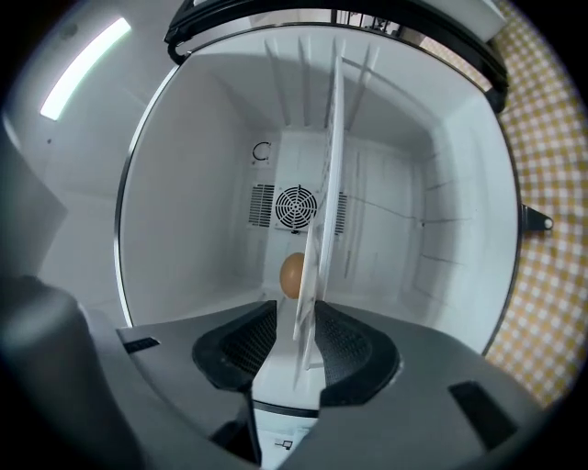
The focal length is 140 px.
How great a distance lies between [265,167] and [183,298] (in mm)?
281

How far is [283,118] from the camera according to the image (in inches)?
8.91

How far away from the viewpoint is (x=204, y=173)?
0.182 meters

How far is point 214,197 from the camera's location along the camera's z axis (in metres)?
0.215

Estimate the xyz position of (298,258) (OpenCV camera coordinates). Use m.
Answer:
(0.004, 0.029, 0.168)

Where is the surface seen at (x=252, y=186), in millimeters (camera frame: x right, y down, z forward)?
(-90, -101, 278)

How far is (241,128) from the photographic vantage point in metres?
0.234

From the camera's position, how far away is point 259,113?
212mm

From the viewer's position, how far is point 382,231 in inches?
9.95

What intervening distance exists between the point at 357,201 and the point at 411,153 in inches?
6.84

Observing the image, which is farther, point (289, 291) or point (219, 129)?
point (219, 129)

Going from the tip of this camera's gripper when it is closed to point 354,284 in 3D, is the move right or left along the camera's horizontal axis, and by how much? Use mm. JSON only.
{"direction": "right", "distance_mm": 128}

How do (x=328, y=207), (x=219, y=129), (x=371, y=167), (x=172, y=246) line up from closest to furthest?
(x=328, y=207) < (x=172, y=246) < (x=219, y=129) < (x=371, y=167)

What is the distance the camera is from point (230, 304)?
19.8 centimetres

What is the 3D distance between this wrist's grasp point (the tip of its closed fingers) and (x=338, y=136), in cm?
14.4

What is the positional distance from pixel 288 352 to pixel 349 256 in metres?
0.199

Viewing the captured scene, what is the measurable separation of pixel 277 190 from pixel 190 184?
15.8 cm

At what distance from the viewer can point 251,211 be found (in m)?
0.279

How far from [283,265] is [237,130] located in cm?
27.2

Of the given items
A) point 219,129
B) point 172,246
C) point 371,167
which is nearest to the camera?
point 172,246

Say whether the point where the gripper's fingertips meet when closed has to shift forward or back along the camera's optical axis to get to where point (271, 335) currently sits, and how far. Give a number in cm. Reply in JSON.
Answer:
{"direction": "back", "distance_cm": 2.0}

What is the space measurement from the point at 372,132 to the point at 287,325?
0.371m

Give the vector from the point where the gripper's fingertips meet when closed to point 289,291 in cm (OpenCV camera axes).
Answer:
(0.1, 1.4, 5.0)

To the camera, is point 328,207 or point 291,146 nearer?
point 328,207

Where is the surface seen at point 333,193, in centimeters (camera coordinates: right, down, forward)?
(2.9, -3.1, 10.0)

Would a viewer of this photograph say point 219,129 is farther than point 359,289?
No

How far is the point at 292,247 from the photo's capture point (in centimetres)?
27.1
